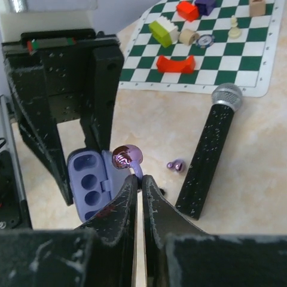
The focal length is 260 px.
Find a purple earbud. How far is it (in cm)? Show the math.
Location: (127, 156)
Edges: (113, 150), (140, 164)
Apparent size = √((140 - 113)² + (164 - 150)²) = 30 px
Actual size ≈ 1.8 cm
Distance from the camera = focal length × actual size / apparent size = 260 × 1.8 / 30 = 15.6 cm
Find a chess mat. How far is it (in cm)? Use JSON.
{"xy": [205, 50], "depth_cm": 53.7}
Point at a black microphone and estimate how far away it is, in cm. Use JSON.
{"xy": [207, 152], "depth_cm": 39.0}
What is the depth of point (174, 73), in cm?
53.8
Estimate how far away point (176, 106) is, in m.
0.498
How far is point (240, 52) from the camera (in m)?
0.504
